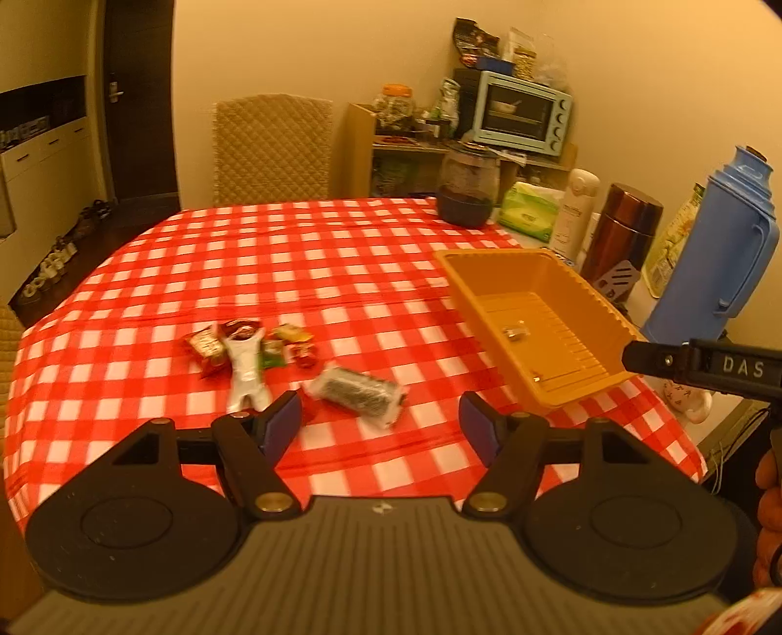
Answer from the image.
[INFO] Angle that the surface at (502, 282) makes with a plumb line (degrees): 15
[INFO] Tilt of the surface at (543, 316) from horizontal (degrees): 3
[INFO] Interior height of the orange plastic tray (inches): 2.5
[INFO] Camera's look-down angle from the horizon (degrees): 38
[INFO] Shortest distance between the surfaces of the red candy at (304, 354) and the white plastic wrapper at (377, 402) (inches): 0.8
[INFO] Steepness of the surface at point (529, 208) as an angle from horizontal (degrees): 63
